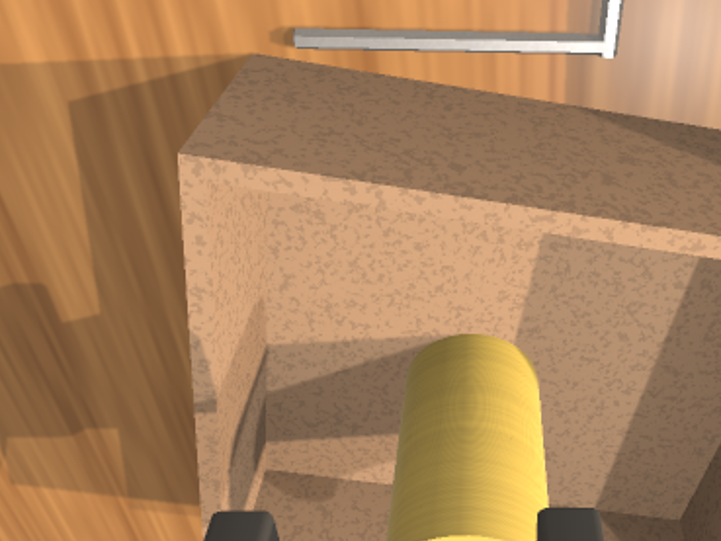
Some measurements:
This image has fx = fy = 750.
What distance separates the hex key at (499, 40) from the camera? -> 142 mm
Who's closer to the camera, the cylinder at (466, 489) or the tray at (616, 338)? -> the cylinder
how far is the tray at (616, 338) from the hex key at (499, 40) in real life -> 82 mm
